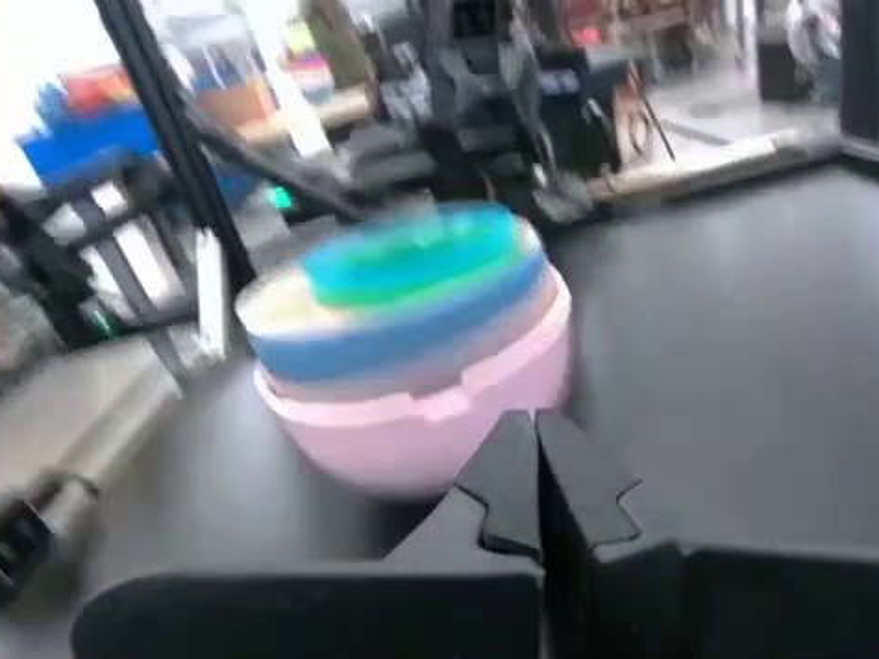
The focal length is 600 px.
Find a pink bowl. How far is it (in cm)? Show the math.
Location: (393, 443)
Endpoints: (300, 447), (569, 357)
Size in the image = √((569 - 300)² + (447 - 357)²) = 284 px
Actual size ≈ 14.8 cm
Depth = focal length × actual size / size in the image = 600 × 14.8 / 284 = 31.3 cm
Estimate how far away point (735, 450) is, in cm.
30.9
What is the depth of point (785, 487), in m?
0.281
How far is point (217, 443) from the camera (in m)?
0.450
